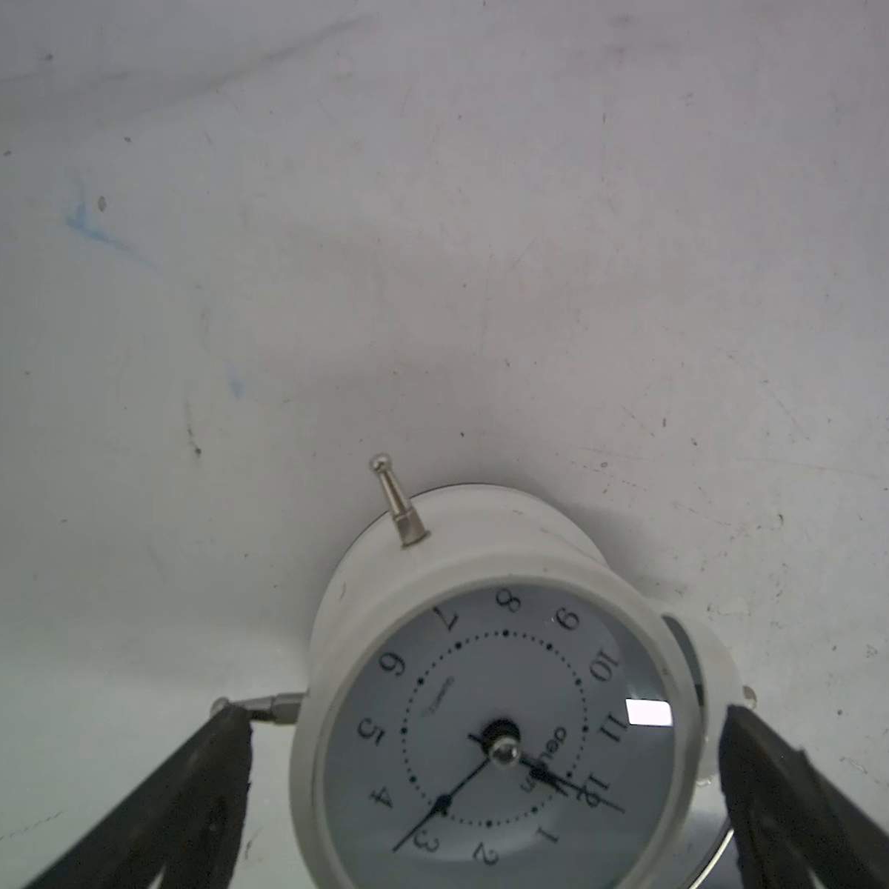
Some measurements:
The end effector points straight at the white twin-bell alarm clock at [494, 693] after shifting 0.4 cm to the right and 0.6 cm up.
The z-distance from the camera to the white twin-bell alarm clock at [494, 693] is 9.5 cm.
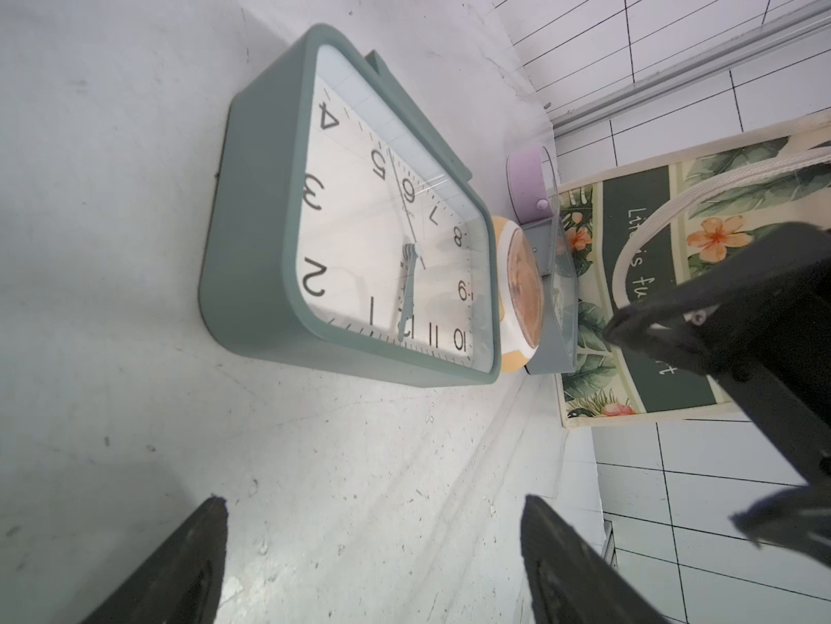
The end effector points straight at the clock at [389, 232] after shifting 0.9 cm to the right and 5.3 cm up.
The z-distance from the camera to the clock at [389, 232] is 13.5 cm.
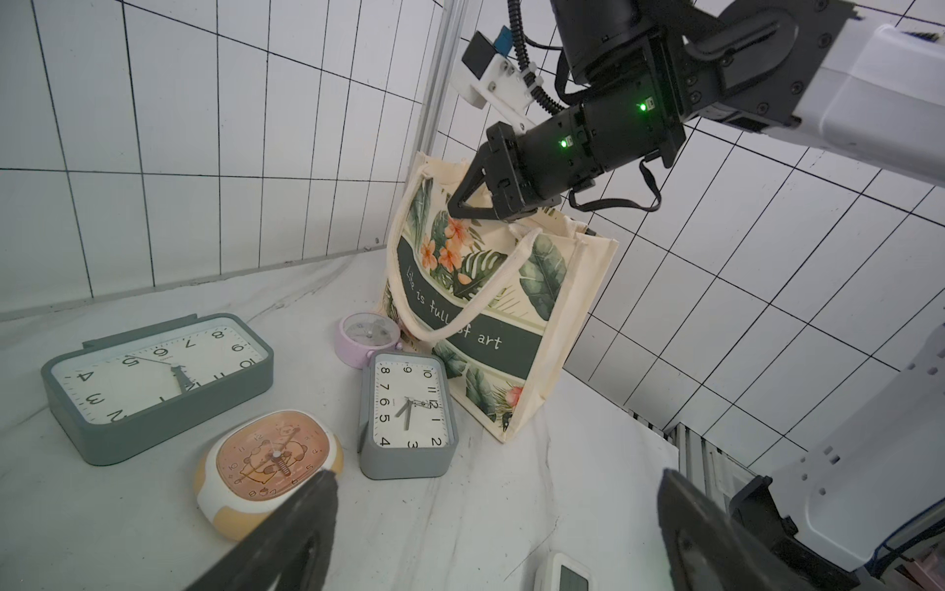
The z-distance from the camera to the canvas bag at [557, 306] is 36.3 cm.
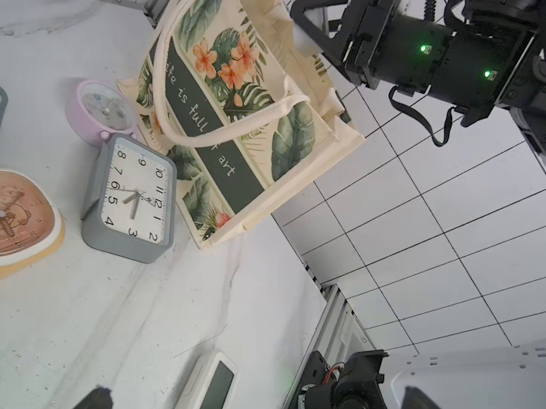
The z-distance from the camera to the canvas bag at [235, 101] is 39.1 cm.
